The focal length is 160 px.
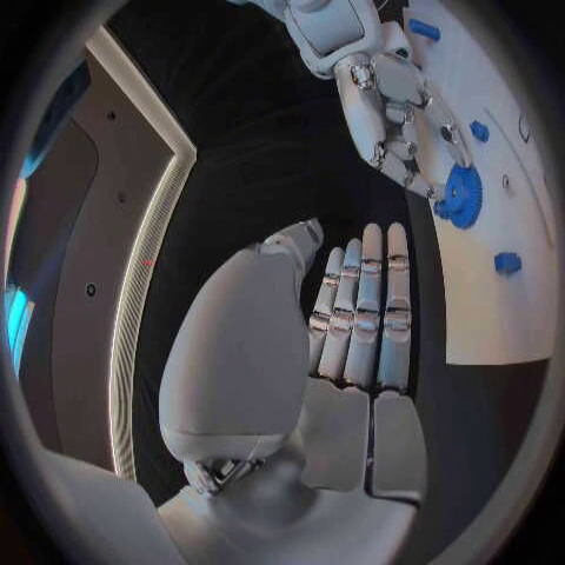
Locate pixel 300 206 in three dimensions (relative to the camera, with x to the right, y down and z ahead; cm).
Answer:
(7.3, -28.9, 72.8)

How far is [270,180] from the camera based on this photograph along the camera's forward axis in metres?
0.852

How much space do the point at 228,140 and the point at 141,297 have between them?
136.0 cm

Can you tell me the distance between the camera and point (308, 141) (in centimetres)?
81.4

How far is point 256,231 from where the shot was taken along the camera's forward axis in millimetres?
801

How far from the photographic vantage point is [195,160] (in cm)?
145.2

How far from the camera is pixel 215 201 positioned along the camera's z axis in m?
1.015

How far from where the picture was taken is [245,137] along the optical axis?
3.678ft

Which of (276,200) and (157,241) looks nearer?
(276,200)

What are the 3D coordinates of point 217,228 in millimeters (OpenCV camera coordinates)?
(-423, -269, 929)

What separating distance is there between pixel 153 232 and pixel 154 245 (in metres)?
0.105

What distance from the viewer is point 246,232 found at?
0.825 meters

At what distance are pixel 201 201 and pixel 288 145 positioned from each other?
735 mm

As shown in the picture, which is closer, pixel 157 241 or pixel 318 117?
pixel 318 117

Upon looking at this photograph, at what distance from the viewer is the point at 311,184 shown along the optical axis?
0.732 m

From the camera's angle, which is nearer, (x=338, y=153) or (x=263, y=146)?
(x=338, y=153)

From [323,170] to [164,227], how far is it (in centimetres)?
142.9

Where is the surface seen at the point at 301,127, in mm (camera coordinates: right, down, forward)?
(110, -822, 874)

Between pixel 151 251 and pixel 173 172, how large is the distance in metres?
0.749

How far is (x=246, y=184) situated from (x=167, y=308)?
0.859 metres

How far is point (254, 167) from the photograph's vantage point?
94.2 centimetres
